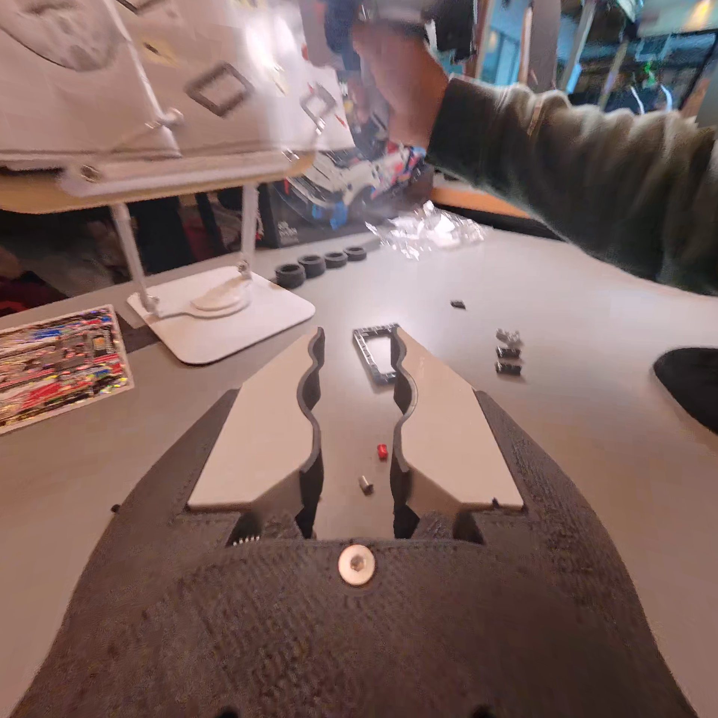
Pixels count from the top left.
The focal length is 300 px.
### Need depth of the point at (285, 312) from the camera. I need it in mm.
381 millimetres

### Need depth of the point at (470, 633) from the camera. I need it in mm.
43 millimetres

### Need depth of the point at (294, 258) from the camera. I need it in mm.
541 millimetres

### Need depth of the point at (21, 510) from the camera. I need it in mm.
190 millimetres

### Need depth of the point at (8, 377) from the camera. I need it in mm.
287 millimetres

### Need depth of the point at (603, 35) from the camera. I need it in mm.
4496 millimetres

